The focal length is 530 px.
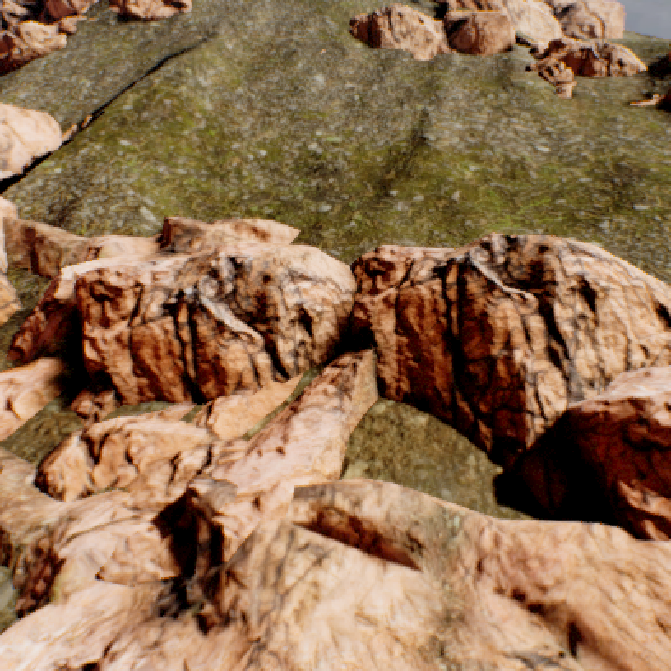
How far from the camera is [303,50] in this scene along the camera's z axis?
74790 mm

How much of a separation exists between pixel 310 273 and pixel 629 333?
720 inches

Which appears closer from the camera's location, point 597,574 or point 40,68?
point 597,574

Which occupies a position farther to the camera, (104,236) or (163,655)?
(104,236)

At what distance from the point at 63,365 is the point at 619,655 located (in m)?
32.7

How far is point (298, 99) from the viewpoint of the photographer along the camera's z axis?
65441 millimetres

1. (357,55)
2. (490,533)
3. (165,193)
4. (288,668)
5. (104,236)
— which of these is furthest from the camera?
(357,55)

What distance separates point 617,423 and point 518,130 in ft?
145

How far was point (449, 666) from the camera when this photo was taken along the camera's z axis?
1676cm

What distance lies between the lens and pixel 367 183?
166 ft

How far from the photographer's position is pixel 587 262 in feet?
92.2

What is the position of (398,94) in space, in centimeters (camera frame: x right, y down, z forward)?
(819, -3112, 6470)

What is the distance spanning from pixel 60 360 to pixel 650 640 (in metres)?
33.8

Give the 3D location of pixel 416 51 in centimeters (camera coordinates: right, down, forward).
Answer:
(1206, -4199, 7356)

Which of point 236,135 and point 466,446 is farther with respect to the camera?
point 236,135

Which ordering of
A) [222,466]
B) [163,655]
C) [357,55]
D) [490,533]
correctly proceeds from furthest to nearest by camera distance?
[357,55], [222,466], [490,533], [163,655]

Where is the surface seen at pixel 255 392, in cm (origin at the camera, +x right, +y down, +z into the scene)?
(-452, 310, 3088)

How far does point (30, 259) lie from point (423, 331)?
3444 cm

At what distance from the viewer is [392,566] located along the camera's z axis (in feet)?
69.2

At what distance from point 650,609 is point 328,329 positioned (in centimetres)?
2081

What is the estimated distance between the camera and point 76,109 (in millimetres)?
71413

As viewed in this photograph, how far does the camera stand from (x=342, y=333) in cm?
3353

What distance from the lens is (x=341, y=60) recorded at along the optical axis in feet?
239
